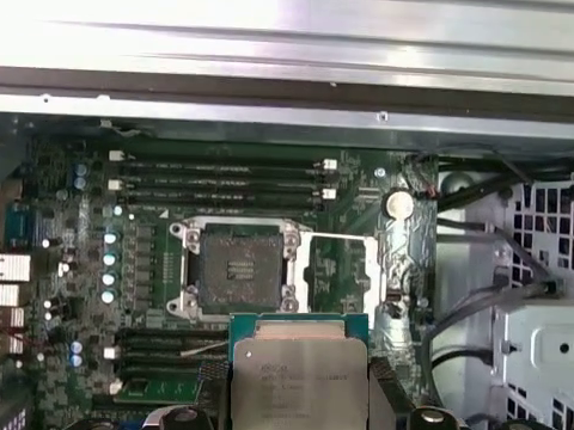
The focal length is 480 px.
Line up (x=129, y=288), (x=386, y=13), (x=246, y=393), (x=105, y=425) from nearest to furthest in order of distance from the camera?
(x=105, y=425) < (x=246, y=393) < (x=129, y=288) < (x=386, y=13)

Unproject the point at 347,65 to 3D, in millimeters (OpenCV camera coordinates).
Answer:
(47, -118, 370)

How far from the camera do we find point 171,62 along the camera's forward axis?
358 millimetres

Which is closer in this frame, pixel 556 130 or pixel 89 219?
pixel 556 130

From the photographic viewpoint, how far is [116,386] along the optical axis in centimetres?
31.9

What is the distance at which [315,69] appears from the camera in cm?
36.8

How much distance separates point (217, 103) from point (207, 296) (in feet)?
0.599

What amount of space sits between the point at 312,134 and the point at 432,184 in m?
0.113

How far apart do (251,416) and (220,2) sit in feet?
1.022

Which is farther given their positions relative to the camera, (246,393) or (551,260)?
(551,260)

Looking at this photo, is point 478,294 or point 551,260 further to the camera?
point 478,294

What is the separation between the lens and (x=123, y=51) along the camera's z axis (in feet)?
1.157

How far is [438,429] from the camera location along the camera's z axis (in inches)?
4.22

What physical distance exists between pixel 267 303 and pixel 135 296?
9.3 cm

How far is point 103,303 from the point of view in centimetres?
33.5

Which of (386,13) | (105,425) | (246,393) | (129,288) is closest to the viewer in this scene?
(105,425)

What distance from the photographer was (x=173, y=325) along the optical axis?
34.0 cm

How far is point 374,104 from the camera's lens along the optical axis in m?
0.196

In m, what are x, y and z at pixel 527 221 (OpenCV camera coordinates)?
(0.175, 0.005, 0.350)

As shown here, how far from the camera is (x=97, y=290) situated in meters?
0.334

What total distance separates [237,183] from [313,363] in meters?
0.205

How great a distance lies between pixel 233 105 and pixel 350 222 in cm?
17.9

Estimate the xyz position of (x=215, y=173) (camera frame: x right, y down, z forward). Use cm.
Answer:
(-5.1, -3.0, 33.8)
